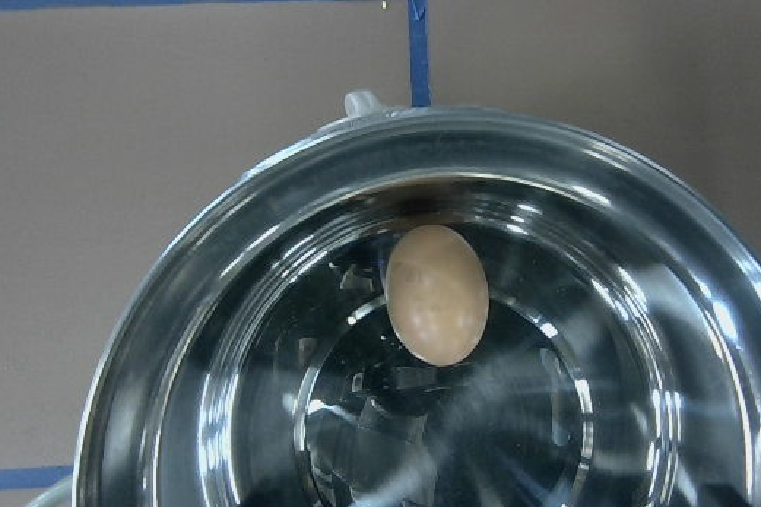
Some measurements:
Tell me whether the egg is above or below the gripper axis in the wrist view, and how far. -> 0.037 meters up
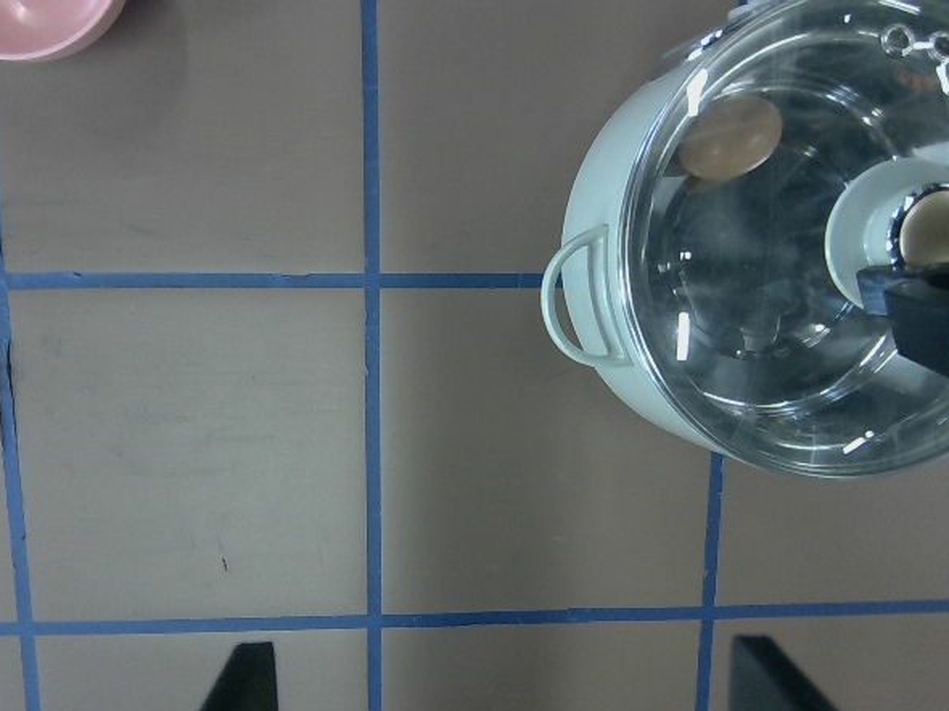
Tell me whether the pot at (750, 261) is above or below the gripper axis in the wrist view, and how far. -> 0.101 meters up
